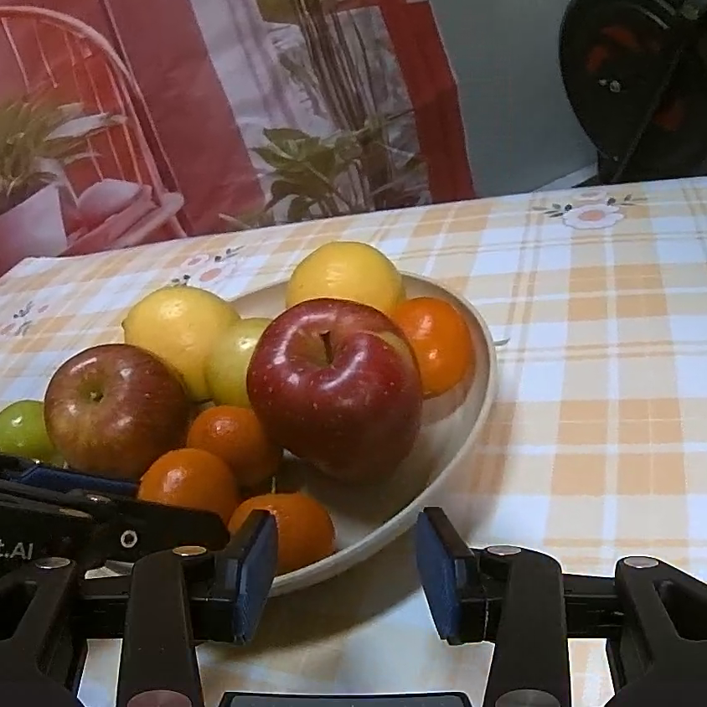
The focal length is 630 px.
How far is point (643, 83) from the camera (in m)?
1.035
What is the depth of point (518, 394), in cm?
25.1
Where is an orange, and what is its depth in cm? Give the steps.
Position in the image: (436, 332)
Edge pixels: (419, 297), (455, 385)
Size in pixels = √((455 - 419)² + (385 - 297)²) = 95 px
Real size ≈ 4.0 cm
Distance from the camera = focal length · real size / size in pixels = 630 · 4.0 / 95 = 26.5 cm
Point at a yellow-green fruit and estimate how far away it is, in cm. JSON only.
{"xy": [175, 322], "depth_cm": 28.1}
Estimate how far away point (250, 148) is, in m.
0.815
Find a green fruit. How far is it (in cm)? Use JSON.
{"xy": [18, 431], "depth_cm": 27.9}
